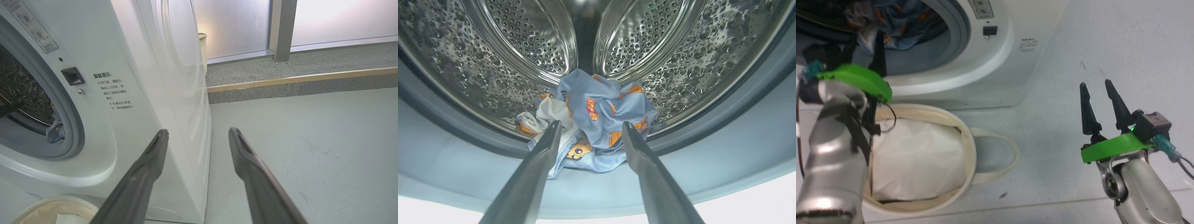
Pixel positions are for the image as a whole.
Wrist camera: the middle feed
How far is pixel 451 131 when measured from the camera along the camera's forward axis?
0.17 meters

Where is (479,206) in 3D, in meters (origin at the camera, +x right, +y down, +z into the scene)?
(-0.127, 0.108, 0.159)

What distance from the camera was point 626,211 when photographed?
17.9 centimetres

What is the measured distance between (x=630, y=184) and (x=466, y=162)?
19.6cm

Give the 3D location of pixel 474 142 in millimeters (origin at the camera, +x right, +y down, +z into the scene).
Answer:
(-155, 44, 190)

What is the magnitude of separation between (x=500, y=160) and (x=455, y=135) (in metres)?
0.06

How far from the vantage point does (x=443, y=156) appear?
151mm

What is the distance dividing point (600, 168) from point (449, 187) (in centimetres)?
16.6

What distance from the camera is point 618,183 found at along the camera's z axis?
19.8 cm

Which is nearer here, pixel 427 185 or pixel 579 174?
pixel 427 185

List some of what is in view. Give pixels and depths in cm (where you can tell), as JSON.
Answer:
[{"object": "perforated steel drum", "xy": [522, 34]}, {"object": "grey rubber gasket", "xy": [460, 155], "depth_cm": 16.7}]

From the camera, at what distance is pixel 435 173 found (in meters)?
0.14

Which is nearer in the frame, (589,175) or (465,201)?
(465,201)

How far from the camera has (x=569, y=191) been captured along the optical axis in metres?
0.20

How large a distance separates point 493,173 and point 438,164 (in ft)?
0.19

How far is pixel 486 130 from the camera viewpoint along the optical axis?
208 millimetres

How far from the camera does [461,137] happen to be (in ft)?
0.59
